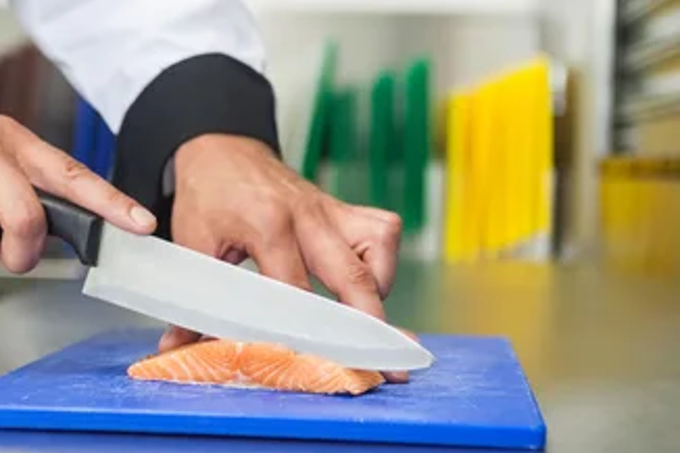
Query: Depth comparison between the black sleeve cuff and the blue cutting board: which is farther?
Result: black sleeve cuff
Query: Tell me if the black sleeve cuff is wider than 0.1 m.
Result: yes
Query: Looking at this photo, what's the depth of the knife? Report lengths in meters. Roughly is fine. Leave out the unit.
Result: 1.2
